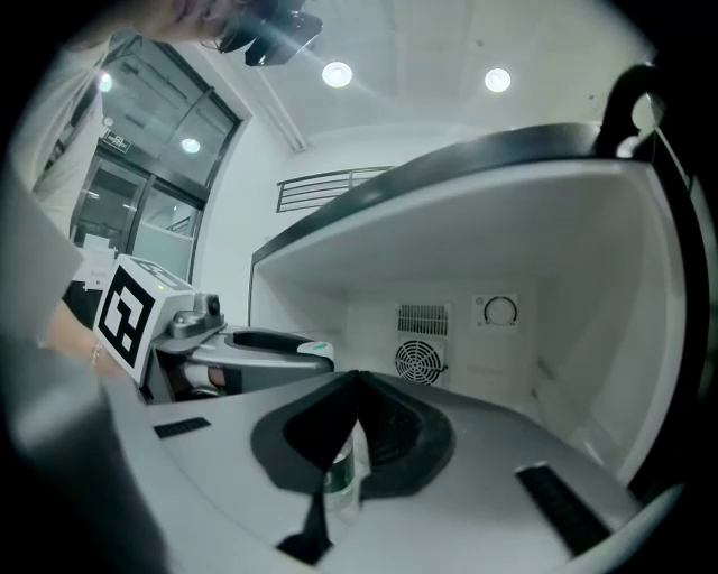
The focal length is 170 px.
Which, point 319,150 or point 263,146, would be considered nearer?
point 263,146

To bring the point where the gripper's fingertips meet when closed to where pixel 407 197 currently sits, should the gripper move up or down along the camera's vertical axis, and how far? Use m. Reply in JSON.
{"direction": "up", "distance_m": 0.096}

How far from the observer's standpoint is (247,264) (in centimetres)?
258.9

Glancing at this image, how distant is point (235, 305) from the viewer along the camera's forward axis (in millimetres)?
2358

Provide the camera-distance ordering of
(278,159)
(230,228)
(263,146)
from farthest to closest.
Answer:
(278,159)
(263,146)
(230,228)

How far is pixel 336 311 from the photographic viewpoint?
35.9cm

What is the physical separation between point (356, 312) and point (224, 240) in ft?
9.131

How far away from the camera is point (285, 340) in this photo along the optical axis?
6.21 inches

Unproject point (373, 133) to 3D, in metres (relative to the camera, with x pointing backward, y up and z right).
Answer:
(-3.001, 3.489, 0.263)

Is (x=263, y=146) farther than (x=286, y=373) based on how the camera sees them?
Yes

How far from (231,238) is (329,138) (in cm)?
317.5

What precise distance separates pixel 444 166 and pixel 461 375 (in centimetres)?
26.4

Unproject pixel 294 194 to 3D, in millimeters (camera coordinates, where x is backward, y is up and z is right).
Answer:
(-3066, 1940, -1370)

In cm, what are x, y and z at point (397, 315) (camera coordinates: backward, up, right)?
(-30.0, -4.9, 6.6)

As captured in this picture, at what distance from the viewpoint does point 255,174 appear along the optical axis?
2.458 meters

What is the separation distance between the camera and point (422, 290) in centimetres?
27.2

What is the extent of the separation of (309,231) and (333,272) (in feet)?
0.323

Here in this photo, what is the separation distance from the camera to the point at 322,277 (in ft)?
0.828

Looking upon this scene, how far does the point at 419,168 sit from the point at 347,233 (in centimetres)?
5.7

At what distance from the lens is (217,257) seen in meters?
1.984

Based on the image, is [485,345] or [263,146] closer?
[485,345]

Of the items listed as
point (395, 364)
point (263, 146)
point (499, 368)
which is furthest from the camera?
point (263, 146)

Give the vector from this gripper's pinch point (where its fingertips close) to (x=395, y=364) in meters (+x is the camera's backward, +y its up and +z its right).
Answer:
(-0.182, -0.085, 0.069)

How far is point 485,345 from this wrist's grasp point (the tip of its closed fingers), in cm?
20.5

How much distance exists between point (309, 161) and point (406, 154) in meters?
2.115

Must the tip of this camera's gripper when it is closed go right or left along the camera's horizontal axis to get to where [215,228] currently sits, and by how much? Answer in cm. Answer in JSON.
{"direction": "left", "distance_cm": 207.8}

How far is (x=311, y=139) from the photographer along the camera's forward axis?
3146mm
